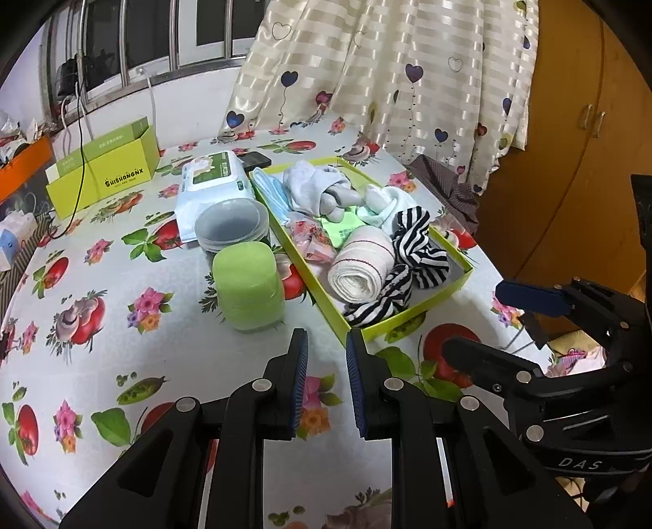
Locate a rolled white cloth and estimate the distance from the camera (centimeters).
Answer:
[362, 264], 19.0 centimeters

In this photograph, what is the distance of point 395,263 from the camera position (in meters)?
0.235

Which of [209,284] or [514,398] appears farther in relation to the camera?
[209,284]

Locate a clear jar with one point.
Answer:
(232,228)

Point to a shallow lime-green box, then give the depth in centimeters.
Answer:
(404, 316), 19.9 centimeters

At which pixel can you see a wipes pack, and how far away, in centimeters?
(212, 183), 25.2 centimeters

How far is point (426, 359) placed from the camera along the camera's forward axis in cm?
19.4

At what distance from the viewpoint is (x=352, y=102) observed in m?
0.573

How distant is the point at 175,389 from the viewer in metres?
0.160

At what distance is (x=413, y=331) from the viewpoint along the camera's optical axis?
0.214 metres

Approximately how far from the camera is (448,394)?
172 mm

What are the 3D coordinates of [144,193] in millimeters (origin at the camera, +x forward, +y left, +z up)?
(359, 332, 147)

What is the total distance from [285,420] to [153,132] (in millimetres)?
656

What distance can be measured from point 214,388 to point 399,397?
15.4cm

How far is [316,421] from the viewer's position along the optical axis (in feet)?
0.519

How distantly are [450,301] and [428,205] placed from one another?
167mm

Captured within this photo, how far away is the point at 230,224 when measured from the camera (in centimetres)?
21.4

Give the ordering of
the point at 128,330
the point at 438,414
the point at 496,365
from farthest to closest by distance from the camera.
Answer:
the point at 128,330
the point at 496,365
the point at 438,414

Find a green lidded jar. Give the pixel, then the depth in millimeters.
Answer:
(248, 293), 165 millimeters

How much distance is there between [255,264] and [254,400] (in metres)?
0.119

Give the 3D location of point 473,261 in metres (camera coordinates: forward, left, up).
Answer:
(0.280, -0.190, 0.015)

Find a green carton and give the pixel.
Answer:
[102,171]

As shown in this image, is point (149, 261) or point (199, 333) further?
point (149, 261)
